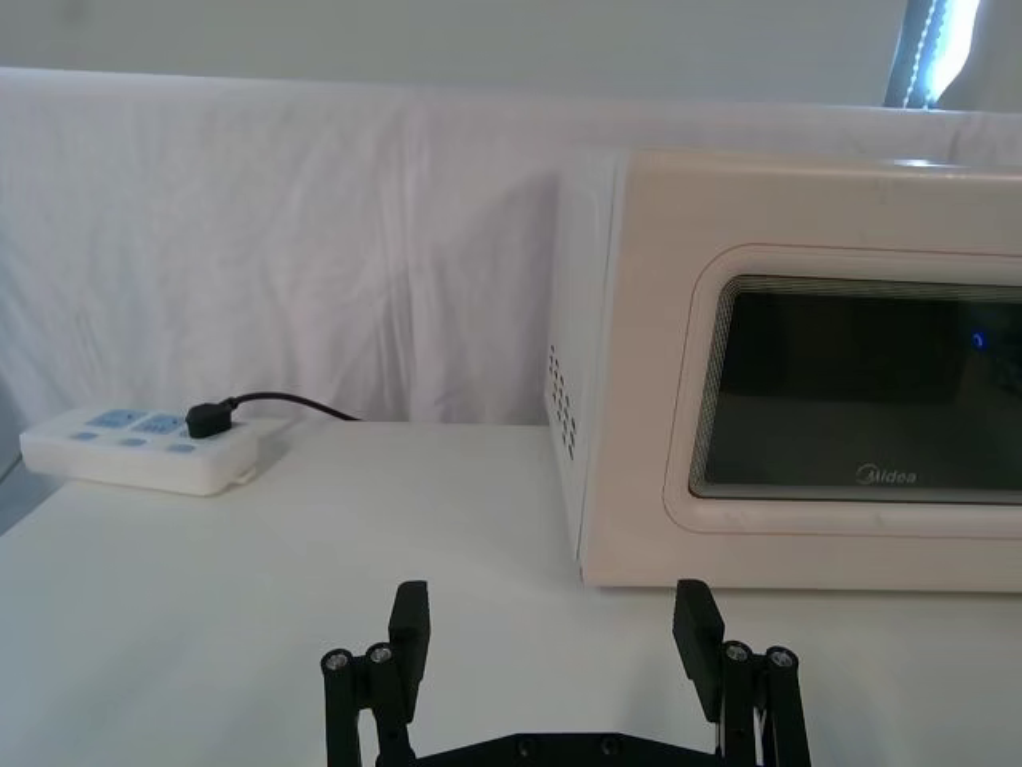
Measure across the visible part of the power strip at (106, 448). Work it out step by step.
True size ~ 17.9 cm
Opposite edges: (19, 442), (260, 459)
Size in the image = sqrt((260 - 19)**2 + (459 - 442)**2) = 242 px
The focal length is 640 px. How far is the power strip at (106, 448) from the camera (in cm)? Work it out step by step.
Distance = focal length * true size / size in the image = 640 * 17.9 / 242 = 47.3 cm
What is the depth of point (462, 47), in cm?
75.6
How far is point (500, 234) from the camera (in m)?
0.618
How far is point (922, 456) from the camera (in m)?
0.361
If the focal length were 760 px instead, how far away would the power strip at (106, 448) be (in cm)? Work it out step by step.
Distance = focal length * true size / size in the image = 760 * 17.9 / 242 = 56.2 cm
